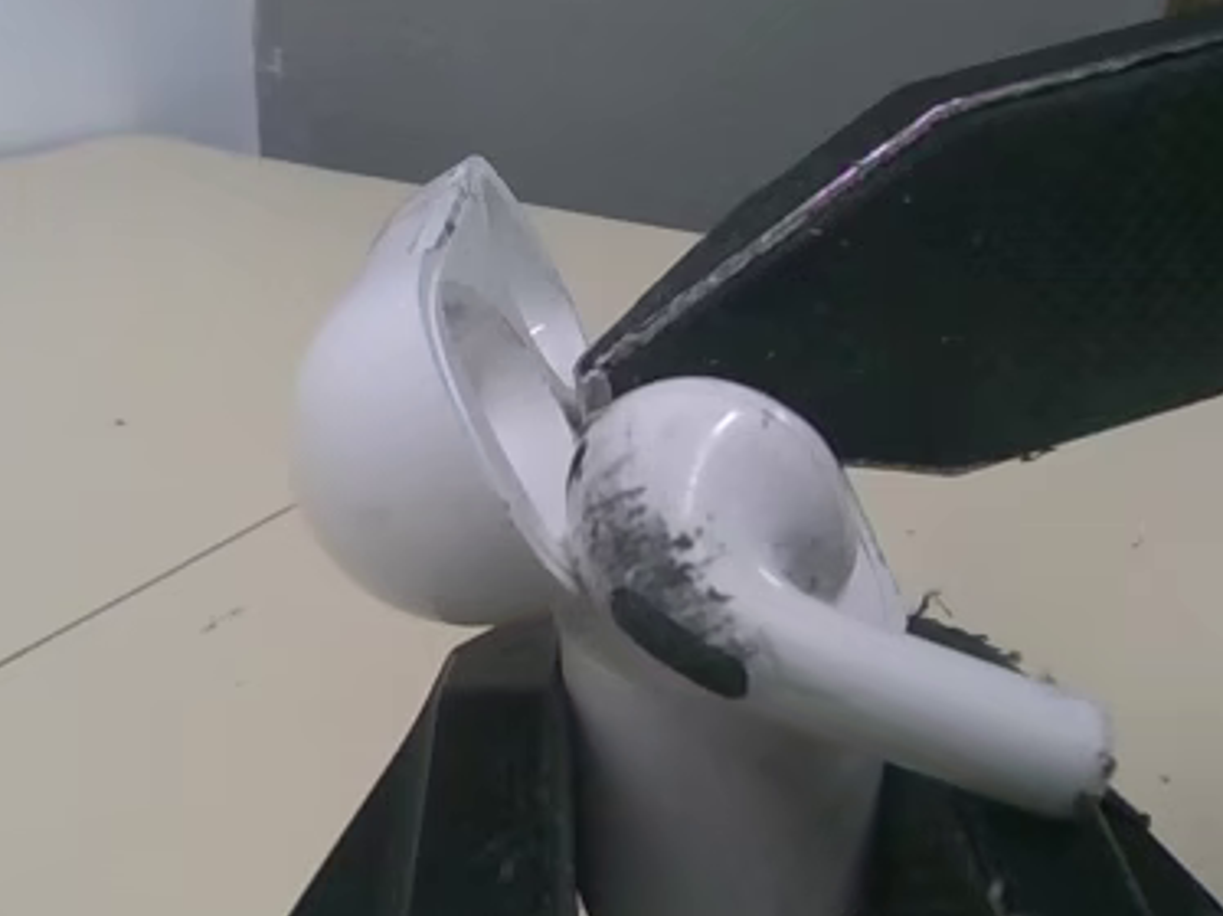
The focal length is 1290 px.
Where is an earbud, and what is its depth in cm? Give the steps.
Position in the image: (721, 541)
Opposite edges: (589, 427), (1062, 814)
Apparent size = sqrt((1062 - 589)^2 + (814 - 427)^2) = 611 px
Actual size: about 3.1 cm
Depth = focal length * actual size / apparent size = 1290 * 3.1 / 611 = 6.5 cm
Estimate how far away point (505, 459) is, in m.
0.070
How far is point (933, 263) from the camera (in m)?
0.080
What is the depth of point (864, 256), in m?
0.079
